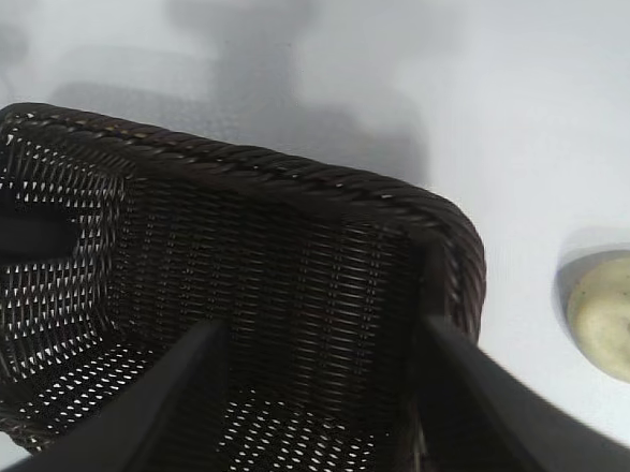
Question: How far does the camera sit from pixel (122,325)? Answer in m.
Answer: 0.392m.

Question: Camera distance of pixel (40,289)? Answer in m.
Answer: 0.358m.

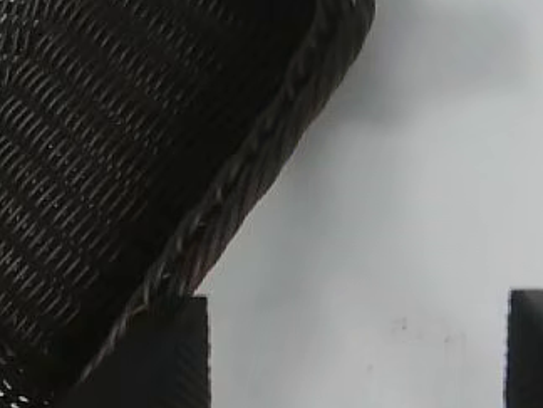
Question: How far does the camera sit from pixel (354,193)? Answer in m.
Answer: 0.344m.

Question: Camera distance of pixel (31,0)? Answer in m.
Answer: 0.383m.

